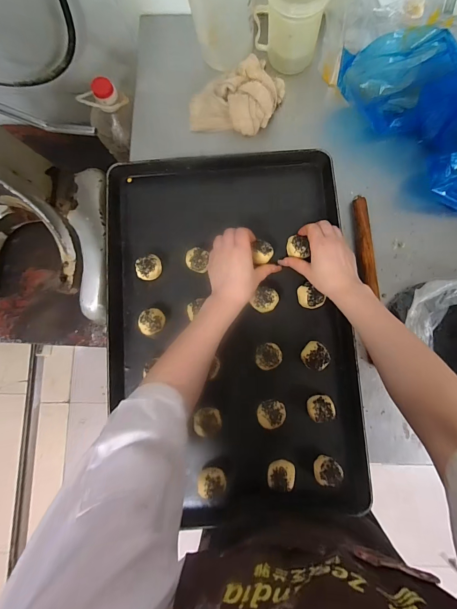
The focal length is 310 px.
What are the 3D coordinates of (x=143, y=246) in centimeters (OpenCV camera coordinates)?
(-15.2, -10.8, 57.4)

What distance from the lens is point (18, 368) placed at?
145.1 centimetres

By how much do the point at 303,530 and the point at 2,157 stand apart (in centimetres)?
90.1

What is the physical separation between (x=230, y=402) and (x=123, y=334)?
0.219 metres

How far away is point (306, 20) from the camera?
47.6 centimetres

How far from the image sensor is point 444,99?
0.457m

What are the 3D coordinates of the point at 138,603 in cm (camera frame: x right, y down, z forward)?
(-6.0, 20.4, 23.5)

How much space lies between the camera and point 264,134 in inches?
23.85

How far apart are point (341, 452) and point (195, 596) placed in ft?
1.047

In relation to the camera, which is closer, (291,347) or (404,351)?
(404,351)

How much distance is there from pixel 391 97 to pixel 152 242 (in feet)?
1.649

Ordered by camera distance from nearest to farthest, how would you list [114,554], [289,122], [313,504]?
[114,554] → [313,504] → [289,122]

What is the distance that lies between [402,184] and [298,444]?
0.493 m

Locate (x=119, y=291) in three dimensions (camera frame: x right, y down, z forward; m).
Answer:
(-0.184, -0.025, 0.553)

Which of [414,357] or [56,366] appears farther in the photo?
[56,366]

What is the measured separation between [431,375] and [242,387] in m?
0.300

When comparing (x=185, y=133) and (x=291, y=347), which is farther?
(x=185, y=133)

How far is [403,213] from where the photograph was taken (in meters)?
0.533

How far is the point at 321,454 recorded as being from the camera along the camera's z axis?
1.680 ft

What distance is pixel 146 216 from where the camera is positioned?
0.581 m

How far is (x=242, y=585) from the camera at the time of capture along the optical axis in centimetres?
26.0

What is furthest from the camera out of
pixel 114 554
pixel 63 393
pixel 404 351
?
pixel 63 393

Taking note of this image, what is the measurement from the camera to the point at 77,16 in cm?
63.4
